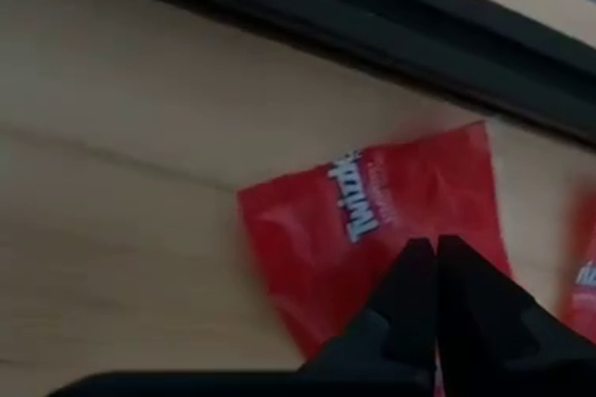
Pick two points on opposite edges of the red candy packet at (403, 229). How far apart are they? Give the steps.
Real span ≈ 5.7 cm
Opposite edges: (263, 277), (495, 198)
Apparent span = √((495 − 263)² + (277 − 198)²) = 245 px
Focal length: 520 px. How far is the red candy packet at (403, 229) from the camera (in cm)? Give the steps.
Distance from the camera = focal length × real span ÷ apparent span = 520 × 5.7 ÷ 245 = 12.1 cm
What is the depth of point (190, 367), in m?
0.112
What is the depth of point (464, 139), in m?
0.123
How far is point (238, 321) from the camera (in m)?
0.115
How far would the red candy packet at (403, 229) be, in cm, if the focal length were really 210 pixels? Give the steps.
Distance from the camera = focal length × real span ÷ apparent span = 210 × 5.7 ÷ 245 = 4.9 cm
